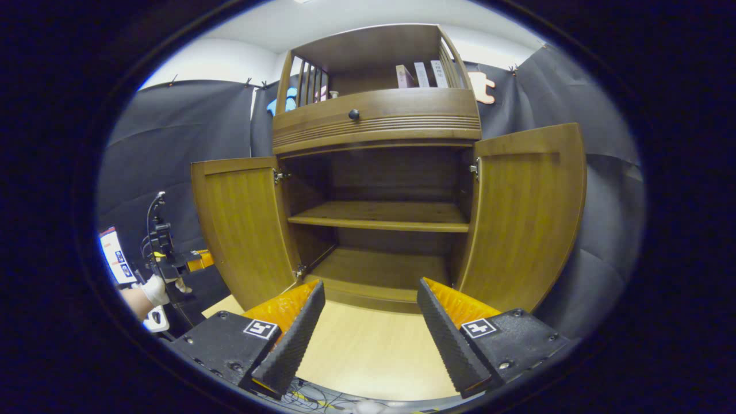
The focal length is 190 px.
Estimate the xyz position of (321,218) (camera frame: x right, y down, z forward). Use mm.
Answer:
(-147, 23, 551)

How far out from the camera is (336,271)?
0.727 meters

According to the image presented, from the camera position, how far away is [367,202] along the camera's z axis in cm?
73.6

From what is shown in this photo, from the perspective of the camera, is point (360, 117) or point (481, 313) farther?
point (360, 117)

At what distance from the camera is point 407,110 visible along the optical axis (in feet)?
1.126

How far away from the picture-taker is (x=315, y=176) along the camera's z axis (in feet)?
2.338

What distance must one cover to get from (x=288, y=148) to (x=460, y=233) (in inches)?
22.75

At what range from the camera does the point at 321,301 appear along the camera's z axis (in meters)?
0.130

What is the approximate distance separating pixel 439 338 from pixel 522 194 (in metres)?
0.228

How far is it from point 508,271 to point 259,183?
589mm

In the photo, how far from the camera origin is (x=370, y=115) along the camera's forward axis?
36.9 cm

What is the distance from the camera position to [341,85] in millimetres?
726

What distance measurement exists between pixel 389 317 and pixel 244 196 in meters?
0.586

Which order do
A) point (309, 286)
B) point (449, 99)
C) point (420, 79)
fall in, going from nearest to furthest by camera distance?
point (309, 286) → point (449, 99) → point (420, 79)

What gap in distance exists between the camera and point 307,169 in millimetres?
652

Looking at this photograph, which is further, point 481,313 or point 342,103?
point 342,103

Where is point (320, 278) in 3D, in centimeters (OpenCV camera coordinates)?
(-19.4, 29.9, 66.8)

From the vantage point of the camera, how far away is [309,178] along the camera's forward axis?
2.177 ft

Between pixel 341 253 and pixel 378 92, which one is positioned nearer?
pixel 378 92

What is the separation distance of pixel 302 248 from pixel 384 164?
1.715ft

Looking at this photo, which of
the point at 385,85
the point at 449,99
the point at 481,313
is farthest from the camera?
the point at 385,85

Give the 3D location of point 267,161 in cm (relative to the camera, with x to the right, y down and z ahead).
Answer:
(-28.7, -16.0, 44.1)

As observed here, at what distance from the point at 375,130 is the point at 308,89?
526 millimetres
